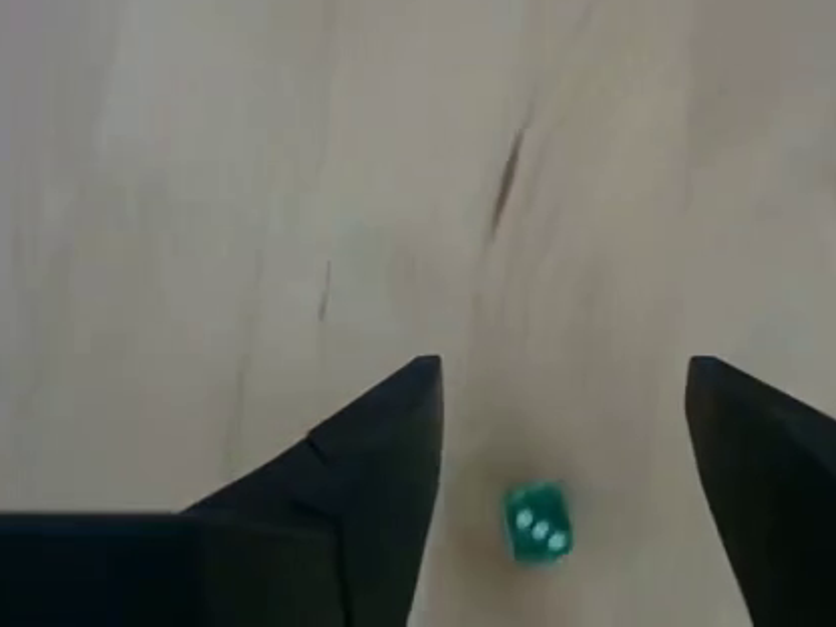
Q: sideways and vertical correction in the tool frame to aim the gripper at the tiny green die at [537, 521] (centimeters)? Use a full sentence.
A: To line the gripper up with the tiny green die at [537, 521] in its own frame, it should move 0.1 cm left and 5.6 cm down.
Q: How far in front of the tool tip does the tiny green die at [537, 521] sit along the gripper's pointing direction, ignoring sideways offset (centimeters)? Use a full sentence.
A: Depth-wise, along the approach, the tiny green die at [537, 521] lies in front of the fingers by 3.2 cm.
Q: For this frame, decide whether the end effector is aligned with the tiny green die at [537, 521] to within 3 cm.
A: Nope
